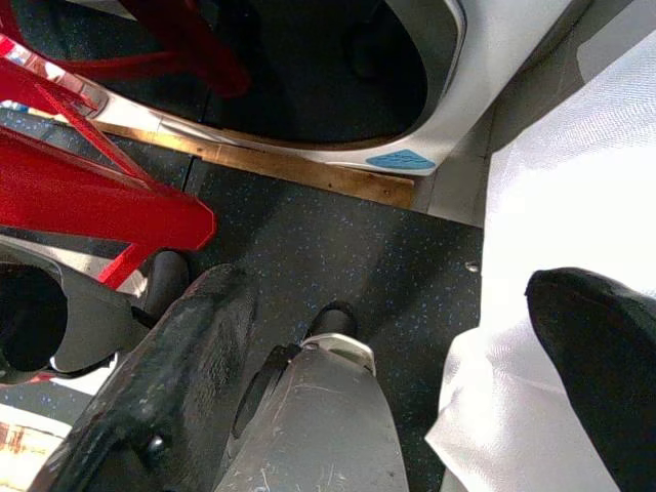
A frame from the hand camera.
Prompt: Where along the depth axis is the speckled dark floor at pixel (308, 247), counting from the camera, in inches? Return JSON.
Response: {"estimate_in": 25.3}

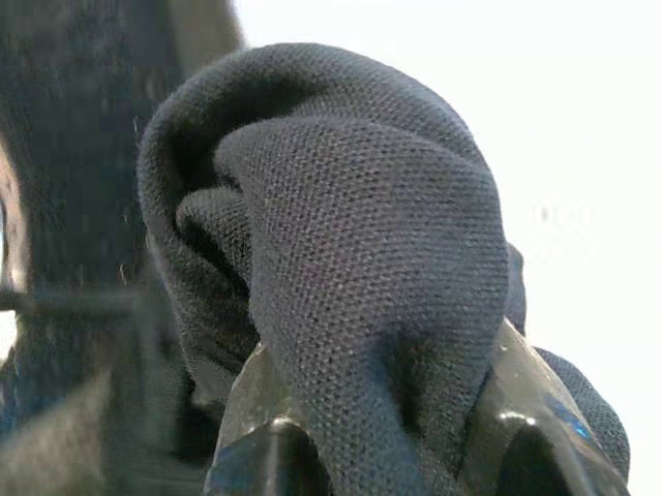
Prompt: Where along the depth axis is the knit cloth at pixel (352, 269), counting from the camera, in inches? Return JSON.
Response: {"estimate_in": 2.1}

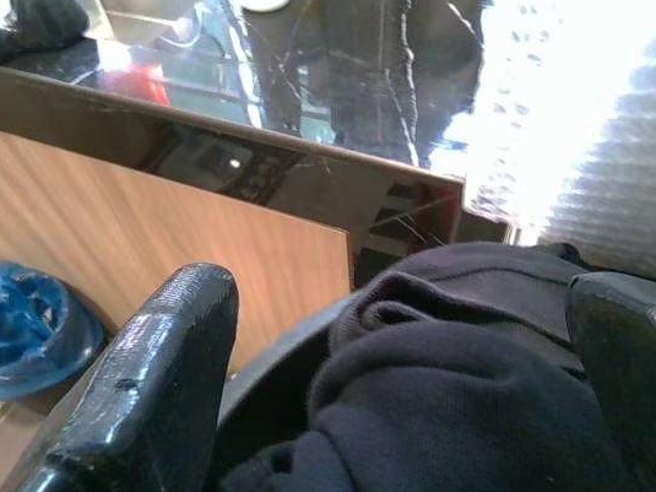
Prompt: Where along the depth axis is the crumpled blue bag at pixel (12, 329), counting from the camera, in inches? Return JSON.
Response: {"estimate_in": 48.6}

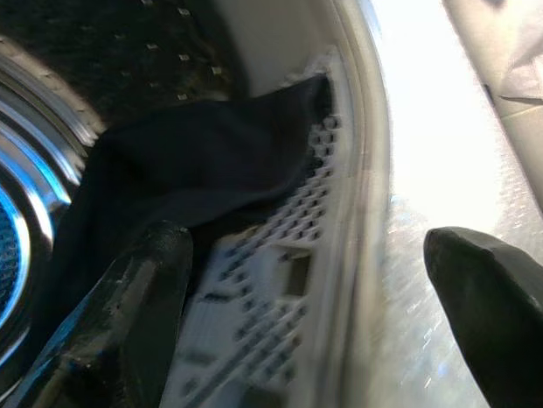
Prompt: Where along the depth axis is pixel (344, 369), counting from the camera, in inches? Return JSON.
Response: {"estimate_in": 4.8}

